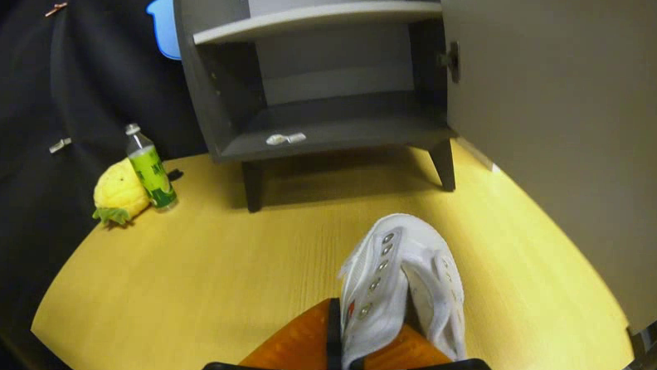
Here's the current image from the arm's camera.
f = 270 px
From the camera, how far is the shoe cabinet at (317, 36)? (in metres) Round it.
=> 0.48 metres
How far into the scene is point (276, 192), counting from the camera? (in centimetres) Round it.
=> 41 centimetres
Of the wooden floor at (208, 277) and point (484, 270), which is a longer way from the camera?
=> the wooden floor at (208, 277)
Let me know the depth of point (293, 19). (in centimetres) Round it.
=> 29 centimetres
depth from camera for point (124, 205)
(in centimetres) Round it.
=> 38 centimetres
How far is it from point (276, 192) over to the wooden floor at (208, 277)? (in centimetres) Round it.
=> 19 centimetres
